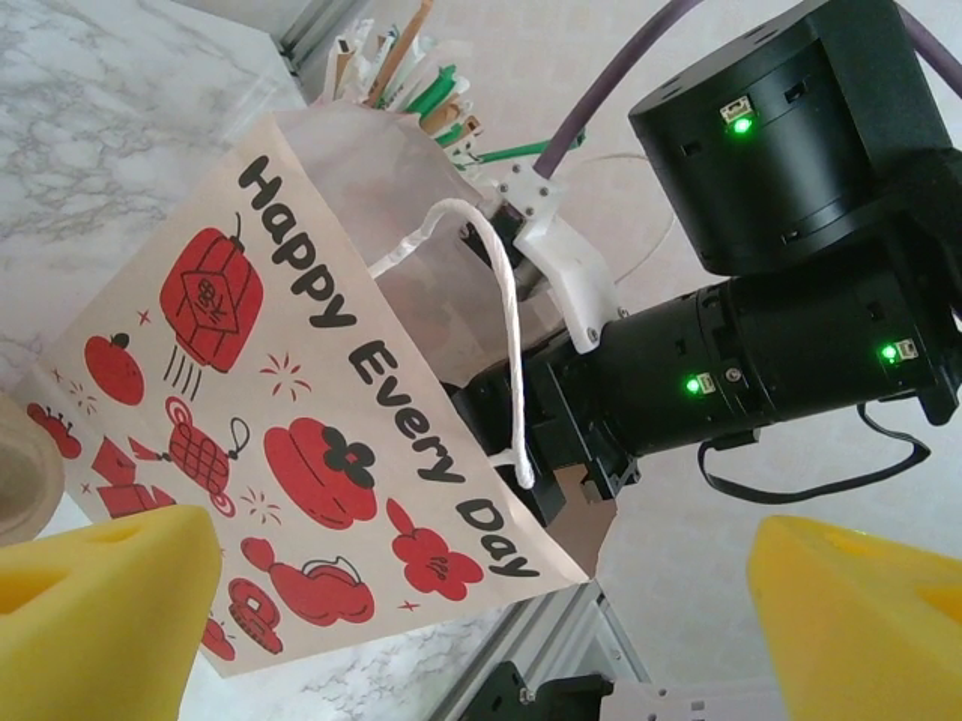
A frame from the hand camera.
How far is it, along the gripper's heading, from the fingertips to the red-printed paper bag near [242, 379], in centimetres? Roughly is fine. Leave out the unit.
14

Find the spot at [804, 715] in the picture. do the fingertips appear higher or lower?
higher

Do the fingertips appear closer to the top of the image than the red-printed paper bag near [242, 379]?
no

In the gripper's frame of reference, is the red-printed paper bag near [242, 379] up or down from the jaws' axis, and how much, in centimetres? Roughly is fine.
5 down

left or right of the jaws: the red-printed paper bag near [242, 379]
left

